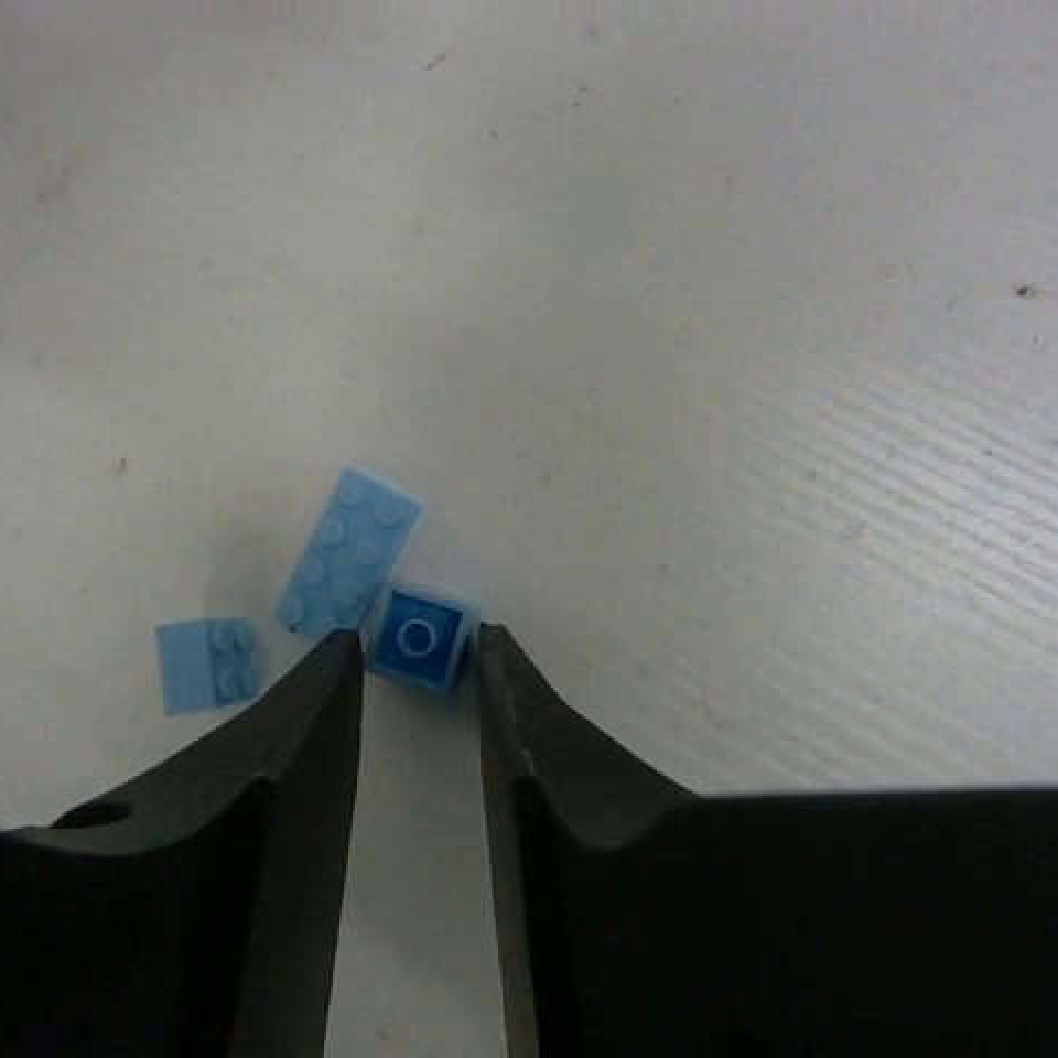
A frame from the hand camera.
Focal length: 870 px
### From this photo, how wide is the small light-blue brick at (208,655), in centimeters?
around 1.7cm

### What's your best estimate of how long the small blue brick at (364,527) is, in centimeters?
around 3.1cm

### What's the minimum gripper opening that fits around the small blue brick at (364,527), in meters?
around 0.016m

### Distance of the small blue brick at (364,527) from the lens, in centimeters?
around 15.8cm

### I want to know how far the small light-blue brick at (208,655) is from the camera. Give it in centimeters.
around 15.0cm

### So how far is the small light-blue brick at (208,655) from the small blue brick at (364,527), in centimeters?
around 3.5cm

